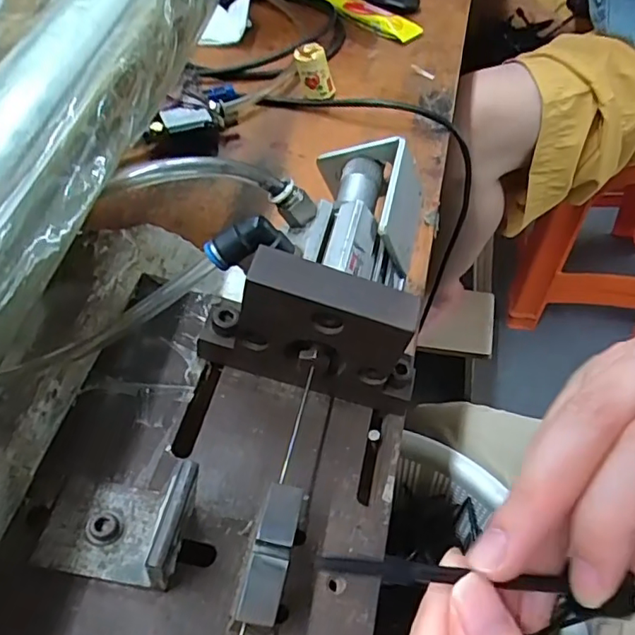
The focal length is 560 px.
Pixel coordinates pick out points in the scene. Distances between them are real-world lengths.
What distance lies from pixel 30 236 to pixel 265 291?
80 mm

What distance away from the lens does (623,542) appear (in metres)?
0.124

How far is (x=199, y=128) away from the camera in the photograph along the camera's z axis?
45.0cm

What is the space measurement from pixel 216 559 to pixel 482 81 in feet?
2.007

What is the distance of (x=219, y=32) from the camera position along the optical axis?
1.895 ft

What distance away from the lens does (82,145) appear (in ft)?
0.747

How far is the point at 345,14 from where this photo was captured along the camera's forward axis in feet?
1.942

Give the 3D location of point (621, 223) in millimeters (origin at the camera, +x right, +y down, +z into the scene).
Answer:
(759, -233, 1322)

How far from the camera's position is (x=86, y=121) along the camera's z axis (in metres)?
0.231

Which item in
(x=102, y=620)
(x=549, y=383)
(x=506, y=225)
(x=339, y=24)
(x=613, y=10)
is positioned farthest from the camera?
(x=549, y=383)

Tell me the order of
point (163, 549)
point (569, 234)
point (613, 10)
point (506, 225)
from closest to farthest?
point (163, 549) < point (613, 10) < point (506, 225) < point (569, 234)

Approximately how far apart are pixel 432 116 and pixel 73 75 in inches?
11.88

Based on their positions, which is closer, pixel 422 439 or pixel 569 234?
pixel 422 439

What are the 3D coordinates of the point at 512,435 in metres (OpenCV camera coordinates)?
(0.184, 0.111, 0.500)

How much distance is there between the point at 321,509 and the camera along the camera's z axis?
244 mm

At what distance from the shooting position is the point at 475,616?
125mm

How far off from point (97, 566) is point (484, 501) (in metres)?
0.330

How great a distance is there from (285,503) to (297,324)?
72mm

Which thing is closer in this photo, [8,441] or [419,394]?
[8,441]

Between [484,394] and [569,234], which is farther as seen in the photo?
[484,394]

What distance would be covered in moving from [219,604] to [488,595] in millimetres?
127

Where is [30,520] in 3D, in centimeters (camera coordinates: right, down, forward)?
(-10.9, 7.9, 22.6)

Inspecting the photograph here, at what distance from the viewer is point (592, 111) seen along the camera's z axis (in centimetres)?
65.2
